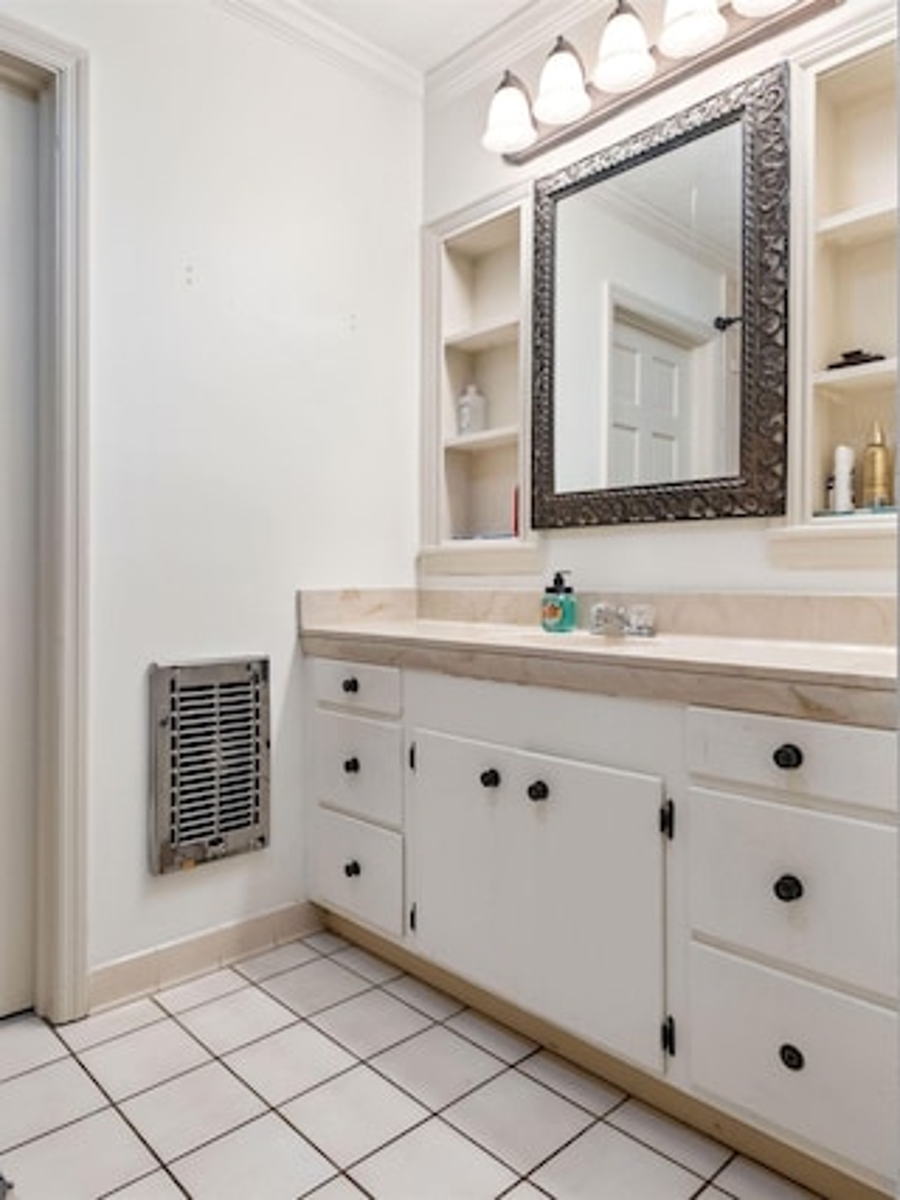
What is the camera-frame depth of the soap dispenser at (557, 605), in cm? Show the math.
Opposite edges: (559, 570), (559, 632)
Physical size parallel to the image plane ≈ 16.4 cm
Size in the image = 632 - 570 = 62 px
Focal length ≈ 770 px
Depth = focal length · physical size / size in the image = 770 · 16.4 / 62 = 203.7 cm
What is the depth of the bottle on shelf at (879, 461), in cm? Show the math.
Opposite edges: (876, 423), (876, 510)
Physical size parallel to the image plane ≈ 18.2 cm
Size in the image = 510 - 423 = 87 px
Depth = focal length · physical size / size in the image = 770 · 18.2 / 87 = 161.1 cm
